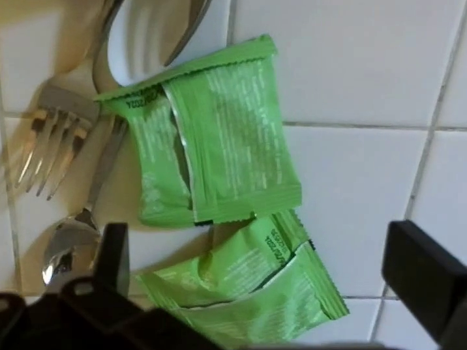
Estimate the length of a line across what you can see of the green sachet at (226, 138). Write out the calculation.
Actual size ≈ 7.0 cm
Opposite edges: (141, 167), (281, 121)
Size in the image = √((281 - 141)² + (167 - 121)²) = 147 px
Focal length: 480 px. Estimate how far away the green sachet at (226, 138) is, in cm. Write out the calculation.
Distance = focal length · actual size / size in the image = 480 · 7.0 / 147 = 22.9 cm
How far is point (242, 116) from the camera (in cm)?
22.1
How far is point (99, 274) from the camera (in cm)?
12.4
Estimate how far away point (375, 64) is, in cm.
23.6
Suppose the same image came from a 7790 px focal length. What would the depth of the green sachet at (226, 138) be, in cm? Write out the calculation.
Distance = focal length · actual size / size in the image = 7790 · 7.0 / 147 = 371.0 cm
